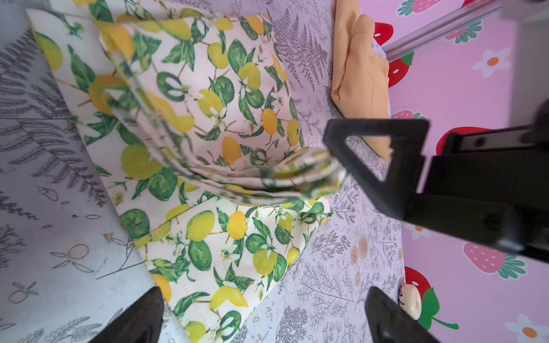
Estimate the camera's range to pixel 349,112. I need it in cm. Answer: About 34.8 cm
Say the depth of the mustard-yellow skirt at pixel 359,74. I need it in cm. Answer: About 35.4 cm
distance from camera to the lemon skirt at pixel 218,112 (cm)? Answer: About 17.0 cm
